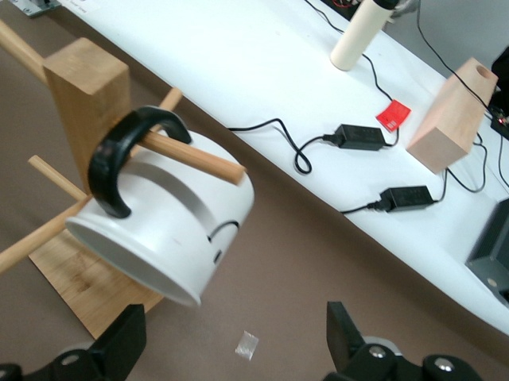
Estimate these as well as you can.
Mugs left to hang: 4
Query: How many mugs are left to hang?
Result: 4 mugs
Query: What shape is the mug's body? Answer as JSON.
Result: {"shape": "cylinder"}
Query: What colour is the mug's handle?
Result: Black
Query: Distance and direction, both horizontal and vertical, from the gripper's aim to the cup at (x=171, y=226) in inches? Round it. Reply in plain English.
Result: Shift 1 in to the left and 2 in up.
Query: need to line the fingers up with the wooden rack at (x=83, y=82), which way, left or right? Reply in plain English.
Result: Left, as far as I can tell.
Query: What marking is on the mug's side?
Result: The white mug has a dark curved line and small dark spots on its side.
